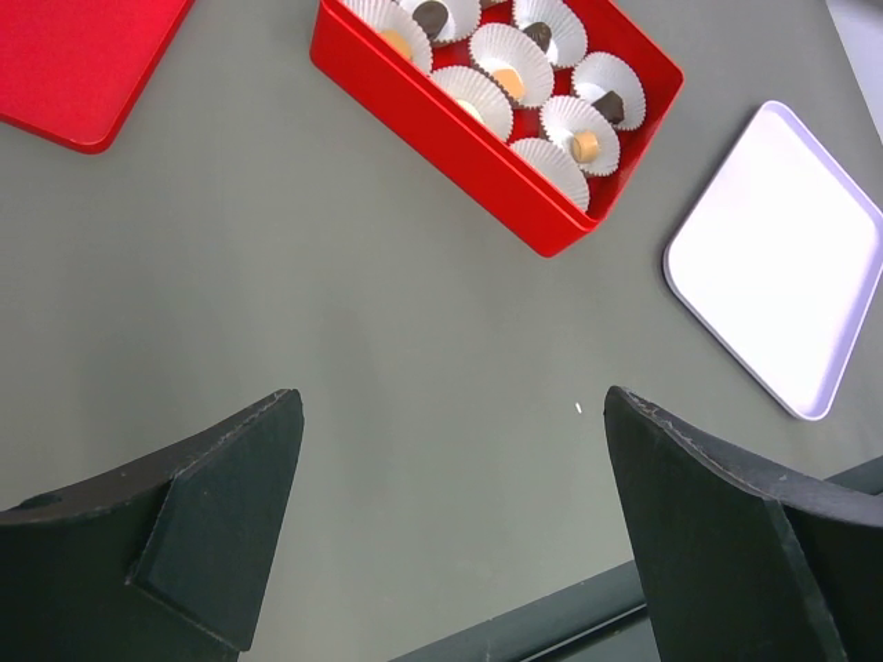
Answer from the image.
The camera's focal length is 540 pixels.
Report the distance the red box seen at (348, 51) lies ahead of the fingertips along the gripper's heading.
~0.302 m
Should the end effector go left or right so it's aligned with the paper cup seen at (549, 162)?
Right
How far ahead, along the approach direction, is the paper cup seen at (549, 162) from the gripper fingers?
~0.295 m
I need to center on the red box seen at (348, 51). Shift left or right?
Left
